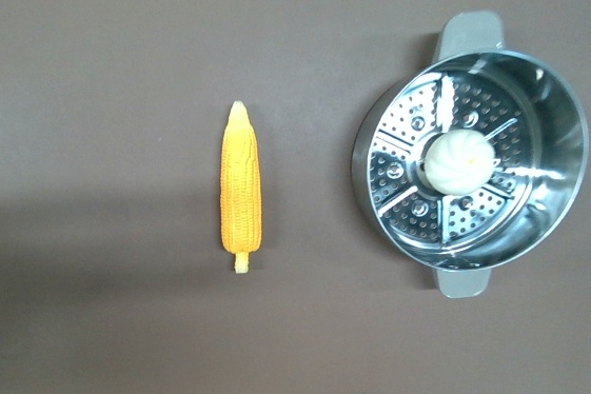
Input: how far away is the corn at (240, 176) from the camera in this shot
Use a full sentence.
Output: Measured from the camera, the corn at (240, 176) is 0.485 m away.
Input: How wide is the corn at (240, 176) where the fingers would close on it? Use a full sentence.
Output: The breadth of the corn at (240, 176) is about 0.047 m.
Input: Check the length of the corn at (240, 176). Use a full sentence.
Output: The physical length of the corn at (240, 176) comes to roughly 0.210 m.
